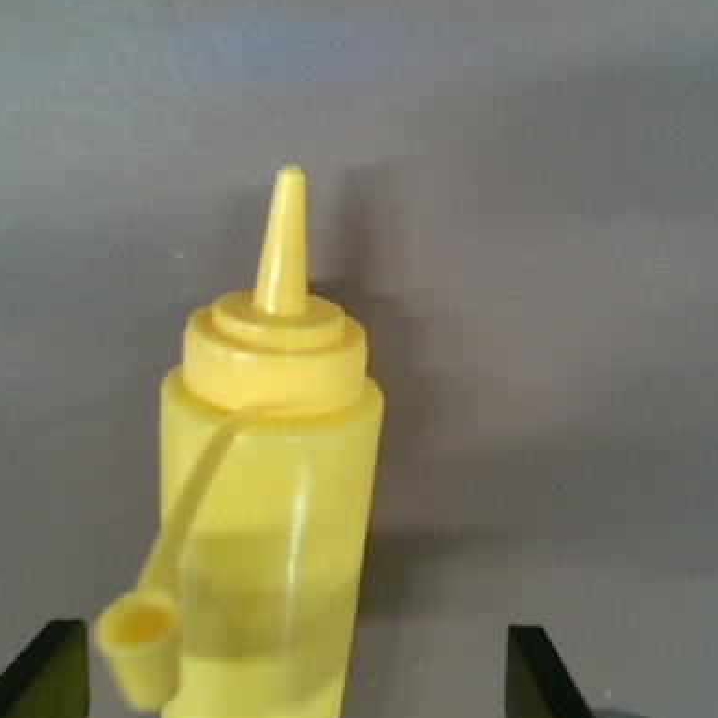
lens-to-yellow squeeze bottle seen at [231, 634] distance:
0.153 m
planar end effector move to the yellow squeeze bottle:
0.015 m left, 0.006 m up
